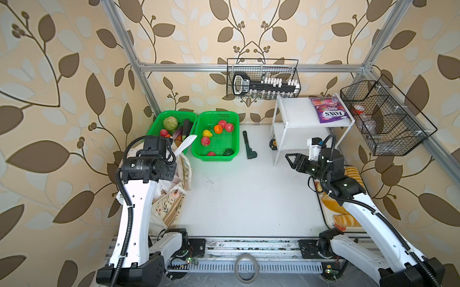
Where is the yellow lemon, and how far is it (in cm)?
(206, 133), 111.0 cm
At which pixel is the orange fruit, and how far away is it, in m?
(218, 129), 1.136 m
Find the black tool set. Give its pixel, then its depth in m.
(242, 84), 0.847 m
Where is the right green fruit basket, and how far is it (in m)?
(216, 134), 1.163 m
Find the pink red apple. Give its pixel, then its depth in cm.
(229, 127), 113.0 cm
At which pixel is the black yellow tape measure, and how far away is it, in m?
(272, 144), 1.080 m
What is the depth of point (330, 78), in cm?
99.7
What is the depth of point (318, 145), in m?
0.664
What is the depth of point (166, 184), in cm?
65.0
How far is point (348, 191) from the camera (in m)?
0.516
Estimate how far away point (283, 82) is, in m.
0.832
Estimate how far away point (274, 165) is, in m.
1.002
